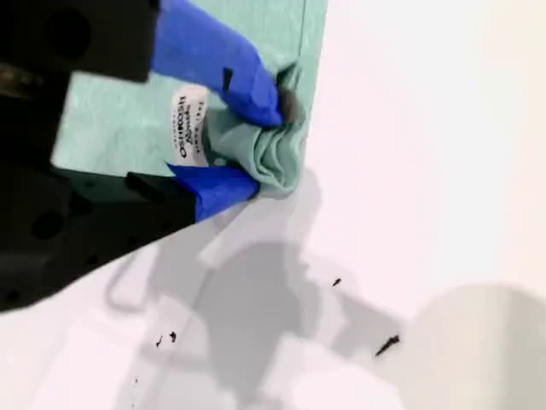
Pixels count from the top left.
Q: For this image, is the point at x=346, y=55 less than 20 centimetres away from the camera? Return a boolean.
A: true
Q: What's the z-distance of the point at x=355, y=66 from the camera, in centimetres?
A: approx. 9.5 centimetres
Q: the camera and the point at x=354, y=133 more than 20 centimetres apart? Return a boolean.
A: false
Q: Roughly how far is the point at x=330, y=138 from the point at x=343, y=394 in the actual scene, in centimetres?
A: approx. 7.1 centimetres
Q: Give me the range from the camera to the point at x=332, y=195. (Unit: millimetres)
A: approx. 97 millimetres
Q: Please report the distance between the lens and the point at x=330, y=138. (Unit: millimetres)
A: approx. 98 millimetres
